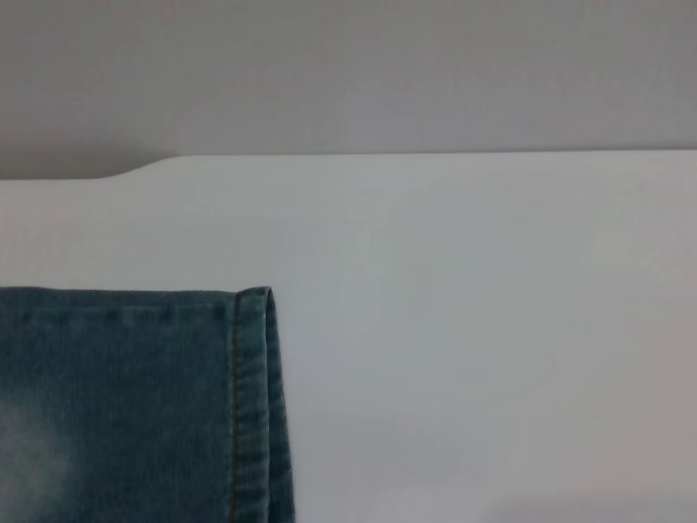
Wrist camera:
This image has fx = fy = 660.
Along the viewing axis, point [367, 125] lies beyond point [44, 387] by 117 millimeters.
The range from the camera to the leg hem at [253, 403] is 320 millimeters.
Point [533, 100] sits 430 millimeters from the camera.
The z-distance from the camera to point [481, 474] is 300 millimeters.
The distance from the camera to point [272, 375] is 332 millimeters.
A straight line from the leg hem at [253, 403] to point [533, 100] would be 263 millimeters long.
